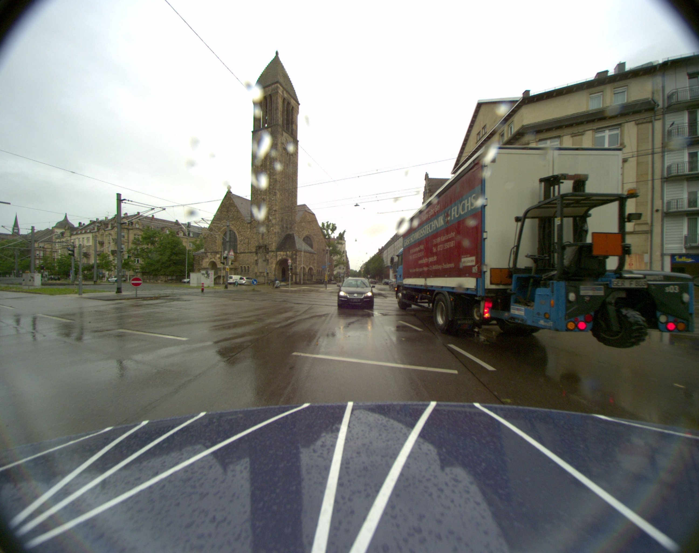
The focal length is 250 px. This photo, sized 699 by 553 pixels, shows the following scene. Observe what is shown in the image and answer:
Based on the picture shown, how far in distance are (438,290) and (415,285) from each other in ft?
6.74

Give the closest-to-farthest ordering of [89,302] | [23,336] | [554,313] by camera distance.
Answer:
1. [554,313]
2. [23,336]
3. [89,302]

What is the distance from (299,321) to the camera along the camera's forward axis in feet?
28.8

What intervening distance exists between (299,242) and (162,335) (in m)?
44.8

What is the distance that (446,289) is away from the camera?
607 cm

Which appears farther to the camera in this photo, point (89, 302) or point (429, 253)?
point (89, 302)

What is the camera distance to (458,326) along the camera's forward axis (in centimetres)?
541

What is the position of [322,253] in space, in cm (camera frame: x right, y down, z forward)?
(-794, -714, 6902)

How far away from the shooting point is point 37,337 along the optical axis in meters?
6.72

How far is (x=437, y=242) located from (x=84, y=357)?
8500 mm

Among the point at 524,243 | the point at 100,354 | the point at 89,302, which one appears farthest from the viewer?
the point at 89,302

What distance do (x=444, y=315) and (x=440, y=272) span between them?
4.19 feet

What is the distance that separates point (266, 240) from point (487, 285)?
5122cm

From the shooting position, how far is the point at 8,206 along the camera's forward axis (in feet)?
46.5

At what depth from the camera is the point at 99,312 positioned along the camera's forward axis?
10.8m

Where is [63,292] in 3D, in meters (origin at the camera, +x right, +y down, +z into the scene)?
(-22.47, 0.99, 19.19)

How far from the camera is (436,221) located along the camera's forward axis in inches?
267

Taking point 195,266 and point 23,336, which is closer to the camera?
point 23,336

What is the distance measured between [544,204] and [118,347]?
31.0 feet

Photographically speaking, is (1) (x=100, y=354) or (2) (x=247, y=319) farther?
(2) (x=247, y=319)

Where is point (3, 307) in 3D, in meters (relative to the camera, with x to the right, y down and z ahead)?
(-16.86, 1.36, 11.91)

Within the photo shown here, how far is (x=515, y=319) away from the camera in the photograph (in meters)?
4.04

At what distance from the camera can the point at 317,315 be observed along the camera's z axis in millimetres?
10107
